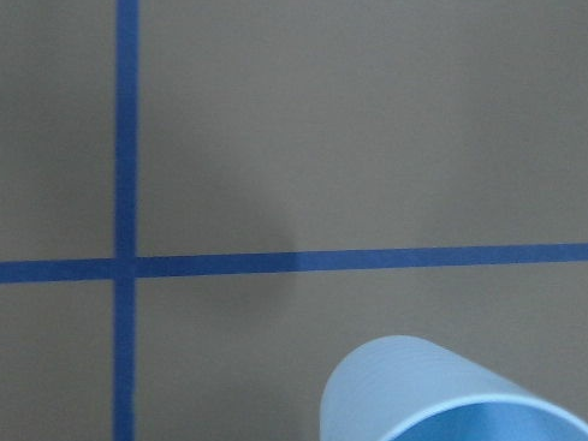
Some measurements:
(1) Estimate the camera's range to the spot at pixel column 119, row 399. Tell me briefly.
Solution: Approximately 0.266 meters.
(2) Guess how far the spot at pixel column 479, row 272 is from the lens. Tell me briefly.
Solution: Estimated at 0.300 meters.
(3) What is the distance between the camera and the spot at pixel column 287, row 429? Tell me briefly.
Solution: Approximately 0.286 meters.
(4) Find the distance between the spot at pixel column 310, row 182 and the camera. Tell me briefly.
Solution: Roughly 0.275 meters from the viewpoint.
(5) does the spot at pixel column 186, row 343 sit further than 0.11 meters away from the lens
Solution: Yes.
